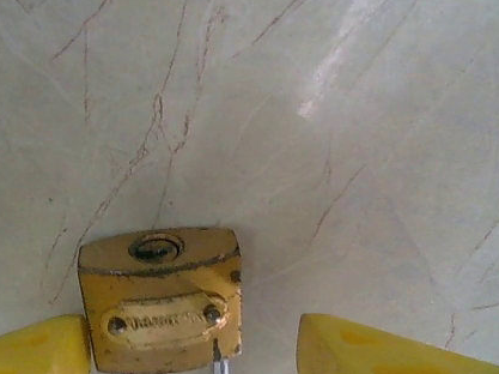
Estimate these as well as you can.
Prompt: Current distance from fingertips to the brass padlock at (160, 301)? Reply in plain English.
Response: The gap between the jaw tips and the brass padlock at (160, 301) is about 0.6in.

